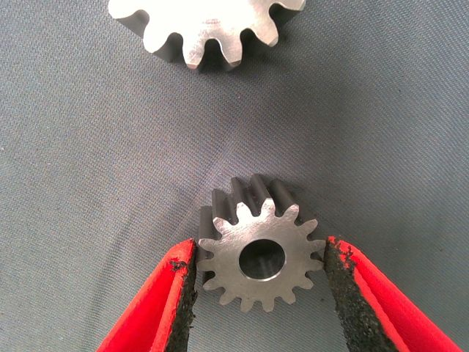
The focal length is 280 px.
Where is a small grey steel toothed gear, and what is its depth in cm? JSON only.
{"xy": [261, 257], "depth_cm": 9.5}
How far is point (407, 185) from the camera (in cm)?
11.4
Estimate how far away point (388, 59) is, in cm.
9.9
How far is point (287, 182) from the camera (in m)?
0.109
